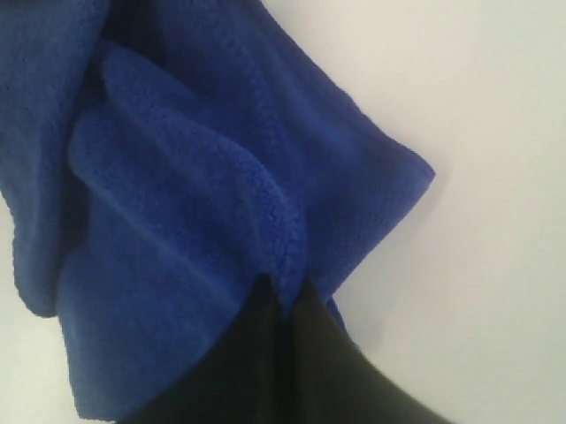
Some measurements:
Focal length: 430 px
The picture puts point [328, 328] at a depth of 3 inches.
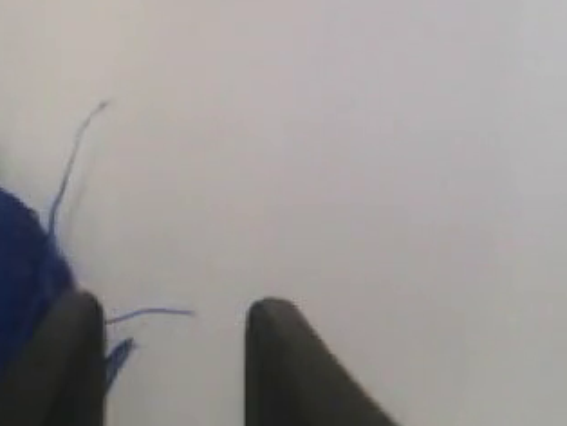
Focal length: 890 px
The picture puts point [546, 314] at a depth of 9 inches.
